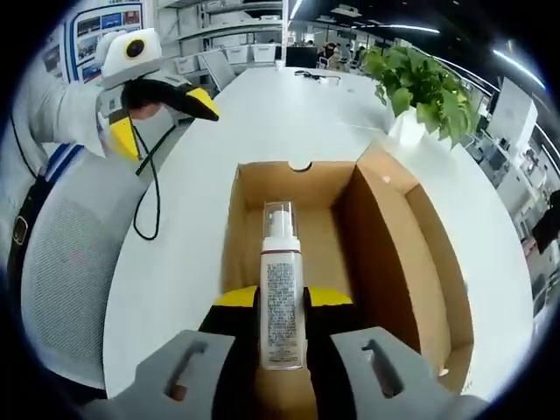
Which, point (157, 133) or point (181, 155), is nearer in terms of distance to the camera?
point (181, 155)

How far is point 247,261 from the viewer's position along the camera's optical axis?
22.8cm

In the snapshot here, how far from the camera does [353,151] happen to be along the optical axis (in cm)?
39.6

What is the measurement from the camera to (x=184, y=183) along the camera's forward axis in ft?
1.064

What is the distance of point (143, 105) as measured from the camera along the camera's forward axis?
6.03 inches

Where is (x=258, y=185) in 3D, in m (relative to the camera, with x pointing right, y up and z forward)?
(-0.029, 0.029, 0.237)

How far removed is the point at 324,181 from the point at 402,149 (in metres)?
0.369

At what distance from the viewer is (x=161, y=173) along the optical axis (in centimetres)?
34.4

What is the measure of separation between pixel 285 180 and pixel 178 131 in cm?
250.4

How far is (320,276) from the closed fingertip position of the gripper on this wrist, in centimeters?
10.5

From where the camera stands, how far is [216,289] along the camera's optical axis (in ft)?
0.680

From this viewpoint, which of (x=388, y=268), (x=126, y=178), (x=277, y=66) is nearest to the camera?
(x=388, y=268)

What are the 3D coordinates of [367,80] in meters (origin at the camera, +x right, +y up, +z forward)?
(0.700, 1.040, 1.124)

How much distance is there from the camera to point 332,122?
492 mm

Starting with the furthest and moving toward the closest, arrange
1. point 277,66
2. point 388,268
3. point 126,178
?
1. point 277,66
2. point 126,178
3. point 388,268

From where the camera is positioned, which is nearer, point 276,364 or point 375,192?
point 276,364

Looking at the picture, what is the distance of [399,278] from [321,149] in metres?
0.324

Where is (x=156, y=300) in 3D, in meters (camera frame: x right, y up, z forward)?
(-0.172, -0.128, 0.186)

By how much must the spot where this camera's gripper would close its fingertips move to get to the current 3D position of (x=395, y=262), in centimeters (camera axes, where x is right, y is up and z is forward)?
(9.9, 0.2, 1.9)

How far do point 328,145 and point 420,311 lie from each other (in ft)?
1.247

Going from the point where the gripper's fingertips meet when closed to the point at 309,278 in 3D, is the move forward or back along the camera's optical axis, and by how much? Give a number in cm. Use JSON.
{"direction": "forward", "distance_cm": 9.0}

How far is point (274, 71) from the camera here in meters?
1.061

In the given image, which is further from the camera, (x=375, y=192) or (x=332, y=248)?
(x=332, y=248)

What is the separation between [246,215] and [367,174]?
173 mm

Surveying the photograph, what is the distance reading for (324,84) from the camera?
815 mm

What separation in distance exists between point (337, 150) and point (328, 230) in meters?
0.221

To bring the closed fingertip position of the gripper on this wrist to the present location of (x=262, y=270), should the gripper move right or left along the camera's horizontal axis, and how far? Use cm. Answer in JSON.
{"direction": "left", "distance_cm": 2.4}
